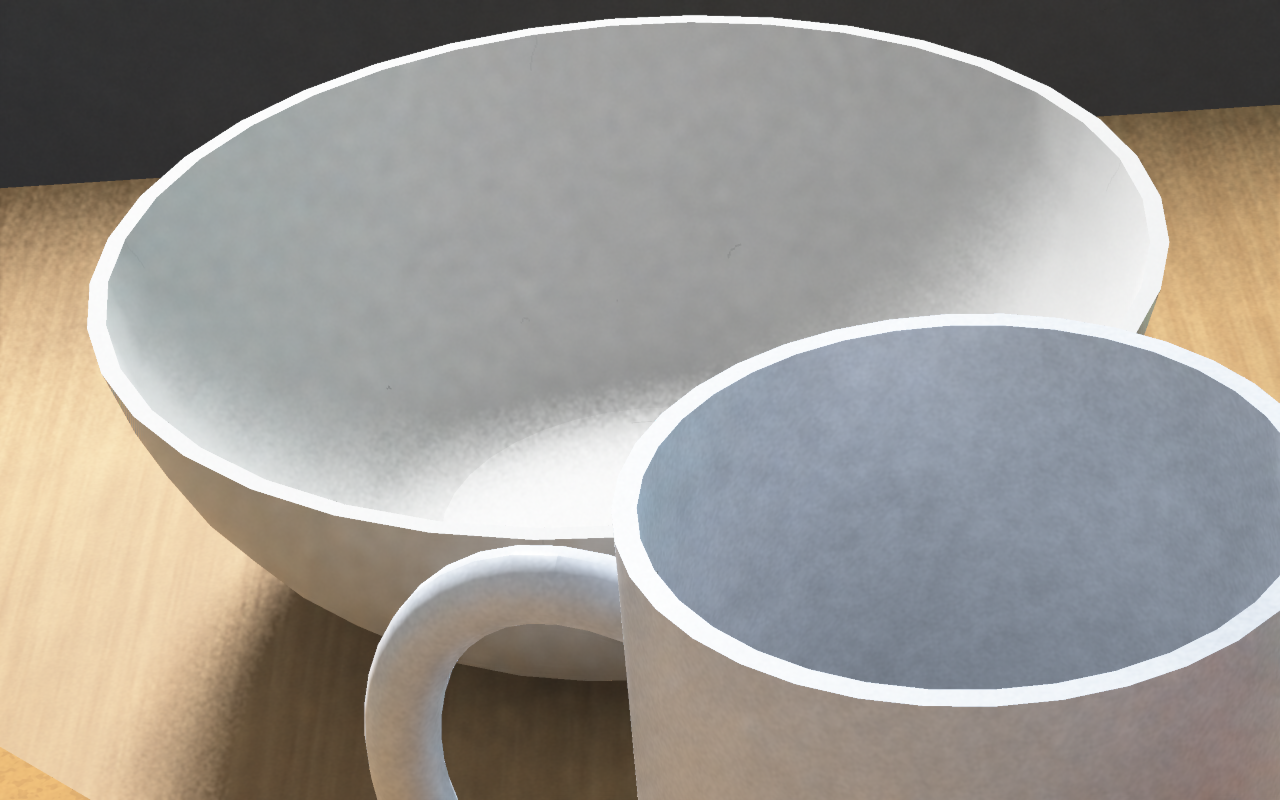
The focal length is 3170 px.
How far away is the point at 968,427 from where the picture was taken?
0.414m

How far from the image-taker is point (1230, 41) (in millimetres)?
784

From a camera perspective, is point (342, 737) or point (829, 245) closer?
point (342, 737)

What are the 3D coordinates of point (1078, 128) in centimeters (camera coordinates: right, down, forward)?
(7.5, -4.6, 54.1)

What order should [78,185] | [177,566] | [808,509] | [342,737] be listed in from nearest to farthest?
[808,509] → [342,737] → [177,566] → [78,185]

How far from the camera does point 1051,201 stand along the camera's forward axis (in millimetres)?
547

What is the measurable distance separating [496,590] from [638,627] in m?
0.030

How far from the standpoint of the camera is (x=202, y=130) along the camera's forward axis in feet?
2.612

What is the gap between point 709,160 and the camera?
0.590 meters

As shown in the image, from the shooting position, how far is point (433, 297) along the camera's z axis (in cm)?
58.0

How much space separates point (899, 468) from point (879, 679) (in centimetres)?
3.4

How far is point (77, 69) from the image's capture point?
78.7cm

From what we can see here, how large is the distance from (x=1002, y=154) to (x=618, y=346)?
0.080 metres

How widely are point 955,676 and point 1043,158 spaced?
0.143 metres

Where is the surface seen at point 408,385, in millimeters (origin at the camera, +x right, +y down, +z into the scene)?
(-42, -3, 571)

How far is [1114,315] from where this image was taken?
0.514 meters

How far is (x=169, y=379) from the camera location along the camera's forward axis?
20.72 inches

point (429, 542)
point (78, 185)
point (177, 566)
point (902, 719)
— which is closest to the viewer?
point (902, 719)

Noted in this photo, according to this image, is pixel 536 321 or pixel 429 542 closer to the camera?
pixel 429 542

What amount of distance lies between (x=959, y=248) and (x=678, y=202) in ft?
0.187

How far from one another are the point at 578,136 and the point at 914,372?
193 mm

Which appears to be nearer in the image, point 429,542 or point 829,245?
point 429,542

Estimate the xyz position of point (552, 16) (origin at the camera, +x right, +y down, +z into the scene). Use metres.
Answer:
(-0.022, -0.094, 0.780)
